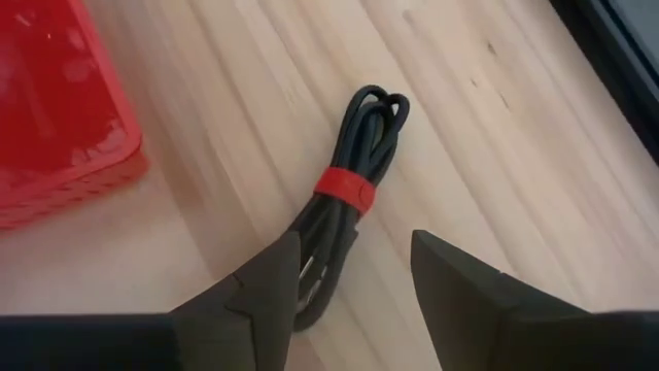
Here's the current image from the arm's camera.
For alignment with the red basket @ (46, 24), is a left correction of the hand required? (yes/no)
yes

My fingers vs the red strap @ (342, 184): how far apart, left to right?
left by 0.004 m

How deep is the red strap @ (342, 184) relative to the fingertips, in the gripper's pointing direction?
approximately 0.044 m

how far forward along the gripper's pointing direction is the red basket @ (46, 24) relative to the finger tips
approximately 0.040 m

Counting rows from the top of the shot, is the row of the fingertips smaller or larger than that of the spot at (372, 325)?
smaller

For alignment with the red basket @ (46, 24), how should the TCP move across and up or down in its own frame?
left by 0.114 m, up by 0.069 m

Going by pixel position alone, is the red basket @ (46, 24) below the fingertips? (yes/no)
no

